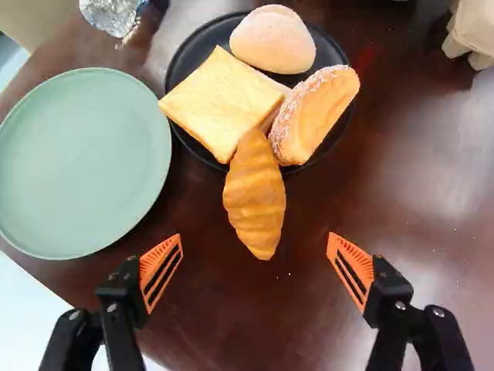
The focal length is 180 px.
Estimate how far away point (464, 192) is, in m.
0.236
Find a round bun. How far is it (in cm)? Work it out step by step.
Location: (273, 40)
Opposite edges: (234, 29), (314, 47)
Apparent size = sqrt((314 - 234)^2 + (47 - 29)^2) = 82 px
Real size: about 10.6 cm
Distance from the camera = focal length * real size / apparent size = 180 * 10.6 / 82 = 23.3 cm
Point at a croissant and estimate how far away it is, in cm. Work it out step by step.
Location: (256, 197)
Opposite edges: (254, 127), (254, 255)
Apparent size = 255 - 127 = 128 px
Real size: about 14.1 cm
Distance from the camera = focal length * real size / apparent size = 180 * 14.1 / 128 = 19.8 cm
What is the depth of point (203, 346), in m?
0.209
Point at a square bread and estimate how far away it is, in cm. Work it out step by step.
Location: (220, 104)
Opposite edges: (190, 135), (256, 70)
Apparent size = sqrt((256 - 190)^2 + (135 - 70)^2) = 93 px
Real size: about 11.6 cm
Distance from the camera = focal length * real size / apparent size = 180 * 11.6 / 93 = 22.5 cm
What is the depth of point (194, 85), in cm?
22.5
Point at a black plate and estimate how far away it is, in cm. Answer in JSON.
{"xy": [330, 49], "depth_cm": 26.4}
